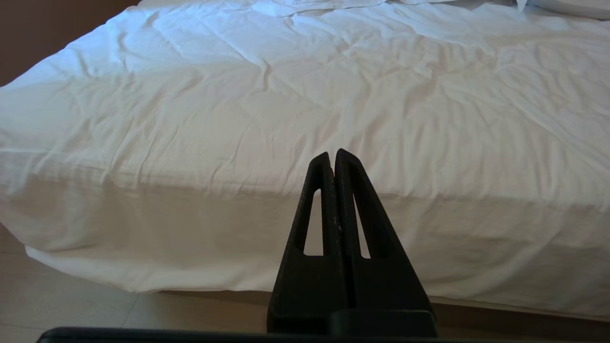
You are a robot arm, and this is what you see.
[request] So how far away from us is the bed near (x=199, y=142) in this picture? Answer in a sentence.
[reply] I'd estimate 17.4 inches.
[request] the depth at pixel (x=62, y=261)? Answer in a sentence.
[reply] It's 23.1 inches away.
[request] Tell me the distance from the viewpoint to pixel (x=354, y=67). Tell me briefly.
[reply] Roughly 22.8 inches from the viewpoint.
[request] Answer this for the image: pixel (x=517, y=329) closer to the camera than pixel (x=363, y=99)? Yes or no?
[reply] no
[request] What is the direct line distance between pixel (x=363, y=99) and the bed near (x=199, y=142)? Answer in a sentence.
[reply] That's roughly 10.3 inches.
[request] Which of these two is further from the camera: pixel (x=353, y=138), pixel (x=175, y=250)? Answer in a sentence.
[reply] Pixel (x=175, y=250), it's more distant.
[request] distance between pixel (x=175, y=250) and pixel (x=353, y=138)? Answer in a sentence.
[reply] My estimate is 14.0 inches.
